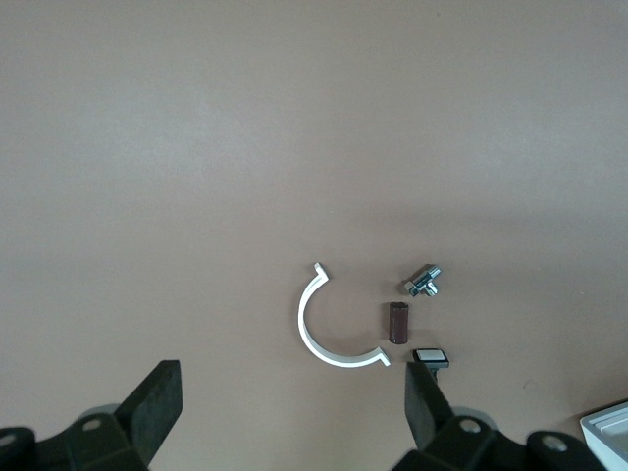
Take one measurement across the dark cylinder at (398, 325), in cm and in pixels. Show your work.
Physical span ~ 6.6 cm
Edges: (398, 302), (398, 343)
Span in pixels = 343 - 302 = 41 px
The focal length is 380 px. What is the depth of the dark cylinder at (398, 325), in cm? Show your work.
Distance = focal length * physical span / span in pixels = 380 * 6.6 / 41 = 61.2 cm
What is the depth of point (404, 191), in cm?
58.2
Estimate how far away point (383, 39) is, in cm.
54.5
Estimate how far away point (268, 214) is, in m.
0.586
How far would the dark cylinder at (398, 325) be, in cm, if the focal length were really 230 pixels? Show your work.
Distance = focal length * physical span / span in pixels = 230 * 6.6 / 41 = 37.0 cm
